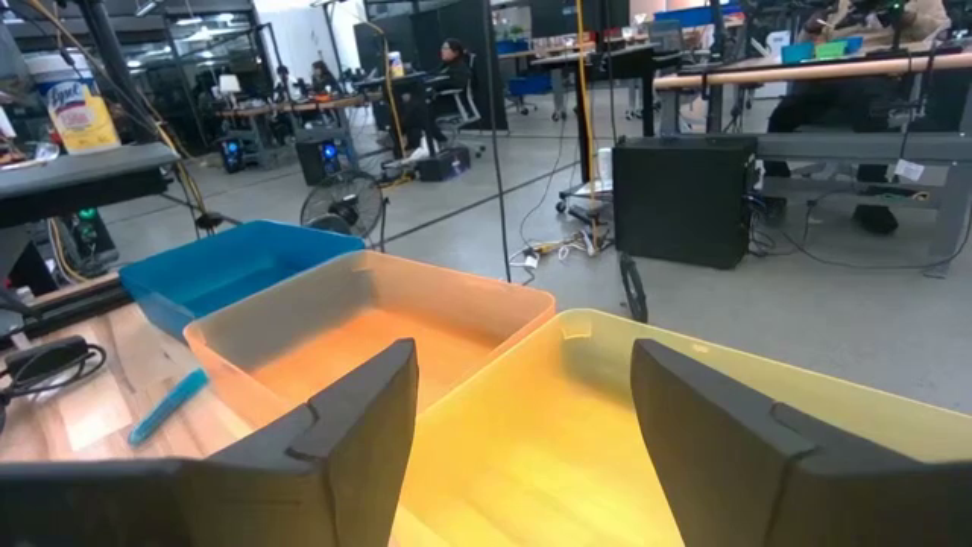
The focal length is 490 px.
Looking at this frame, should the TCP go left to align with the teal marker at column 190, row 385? Yes
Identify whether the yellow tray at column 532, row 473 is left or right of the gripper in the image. right
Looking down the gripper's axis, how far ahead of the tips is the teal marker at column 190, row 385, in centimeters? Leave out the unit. 27.7
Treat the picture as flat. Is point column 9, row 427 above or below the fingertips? Below
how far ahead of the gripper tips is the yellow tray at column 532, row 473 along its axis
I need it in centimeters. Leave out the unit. 14.1
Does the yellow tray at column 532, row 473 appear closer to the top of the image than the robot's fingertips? No
